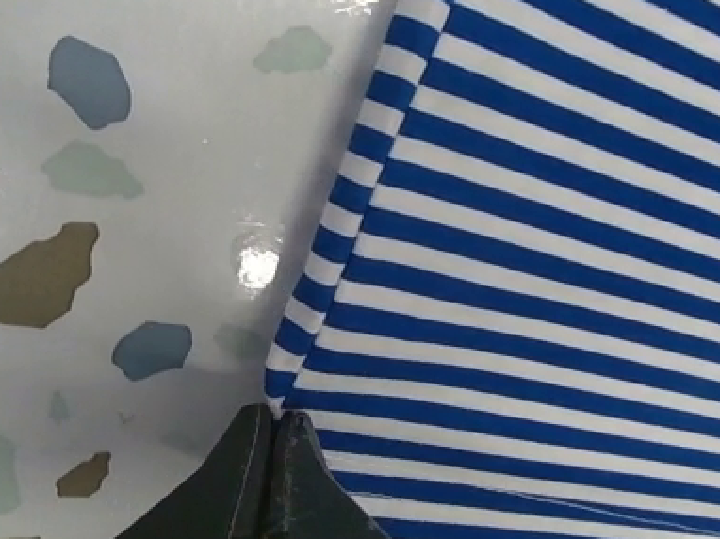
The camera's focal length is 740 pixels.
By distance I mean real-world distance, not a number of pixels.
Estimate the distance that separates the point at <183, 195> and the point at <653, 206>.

about 99 millimeters

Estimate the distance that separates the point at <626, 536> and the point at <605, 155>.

about 105 millimeters

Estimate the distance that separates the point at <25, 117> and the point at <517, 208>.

about 94 millimeters

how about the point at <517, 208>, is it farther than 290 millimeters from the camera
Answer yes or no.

no

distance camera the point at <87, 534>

about 151 millimeters

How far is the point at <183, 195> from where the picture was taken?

about 134 millimeters

